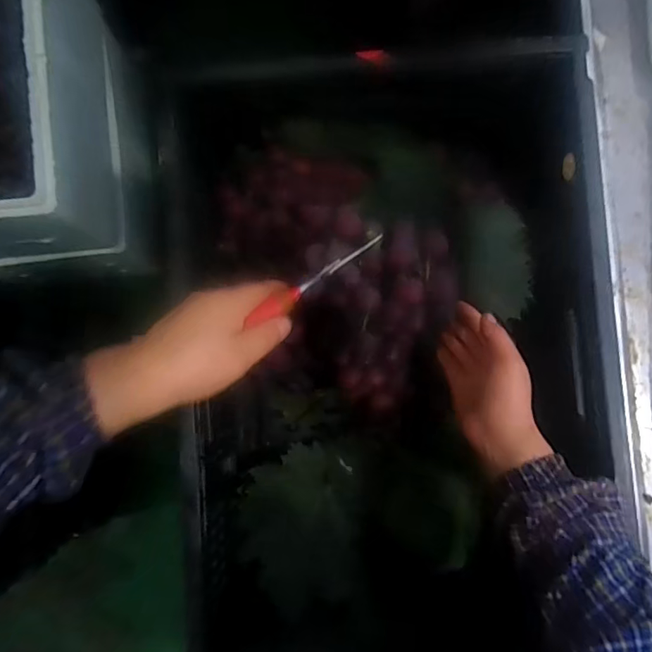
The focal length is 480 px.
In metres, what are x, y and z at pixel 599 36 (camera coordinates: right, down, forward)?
(0.256, -0.268, 0.464)

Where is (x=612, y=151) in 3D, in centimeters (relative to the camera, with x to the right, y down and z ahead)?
(27.0, -16.3, 46.3)

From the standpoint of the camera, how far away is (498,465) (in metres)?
0.397

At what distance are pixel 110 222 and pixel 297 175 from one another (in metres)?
0.541

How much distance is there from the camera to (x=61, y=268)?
105.4cm

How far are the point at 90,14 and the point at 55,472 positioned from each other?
102.9cm

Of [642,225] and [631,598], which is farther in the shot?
[642,225]

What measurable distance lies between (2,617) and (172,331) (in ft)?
3.759

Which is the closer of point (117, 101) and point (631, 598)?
point (631, 598)

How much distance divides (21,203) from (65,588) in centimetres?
91.2

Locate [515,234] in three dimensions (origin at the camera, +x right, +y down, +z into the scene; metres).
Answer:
(0.186, -0.088, 0.478)

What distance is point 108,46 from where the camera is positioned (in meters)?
1.052

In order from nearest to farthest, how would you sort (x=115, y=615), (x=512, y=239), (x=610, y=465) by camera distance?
(x=610, y=465) < (x=512, y=239) < (x=115, y=615)

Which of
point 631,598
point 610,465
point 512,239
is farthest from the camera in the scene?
point 512,239

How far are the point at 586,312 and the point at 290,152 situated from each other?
34.3 cm

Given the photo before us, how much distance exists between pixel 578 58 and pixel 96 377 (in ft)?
1.573

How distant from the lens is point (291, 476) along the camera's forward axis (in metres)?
0.571

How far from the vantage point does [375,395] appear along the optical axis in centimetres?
49.7

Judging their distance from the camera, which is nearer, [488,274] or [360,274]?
[360,274]

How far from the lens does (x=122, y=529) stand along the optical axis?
1.226m

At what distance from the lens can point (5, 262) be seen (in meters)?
0.979

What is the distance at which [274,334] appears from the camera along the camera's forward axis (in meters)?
0.361

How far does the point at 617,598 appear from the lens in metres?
0.320
